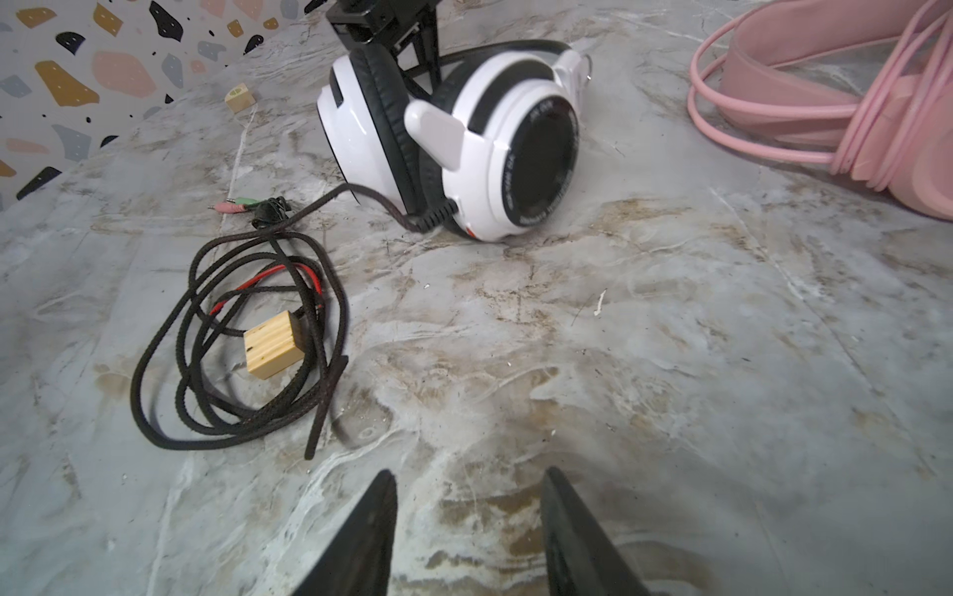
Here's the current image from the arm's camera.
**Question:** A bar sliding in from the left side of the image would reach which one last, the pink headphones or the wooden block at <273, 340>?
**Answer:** the pink headphones

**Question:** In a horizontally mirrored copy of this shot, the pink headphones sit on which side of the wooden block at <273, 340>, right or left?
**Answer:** left

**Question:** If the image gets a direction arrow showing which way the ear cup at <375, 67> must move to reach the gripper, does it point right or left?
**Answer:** right

